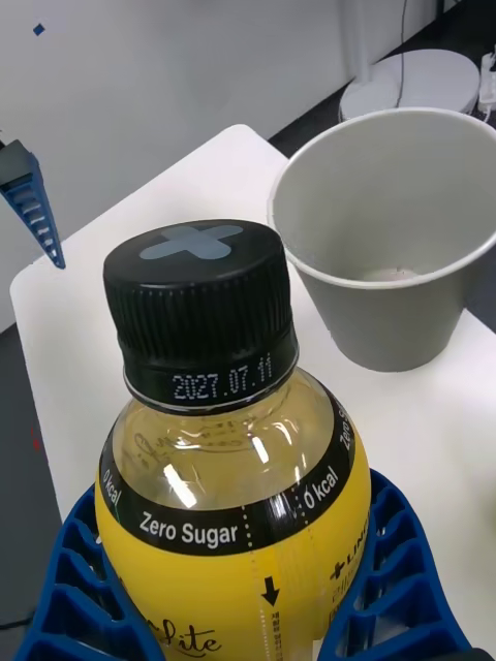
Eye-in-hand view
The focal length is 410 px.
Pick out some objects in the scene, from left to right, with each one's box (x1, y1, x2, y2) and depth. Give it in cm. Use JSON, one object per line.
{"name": "gray paper cup", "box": [269, 109, 496, 371], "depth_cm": 50.1}
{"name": "white round stand base", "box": [341, 50, 479, 120], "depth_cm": 173.5}

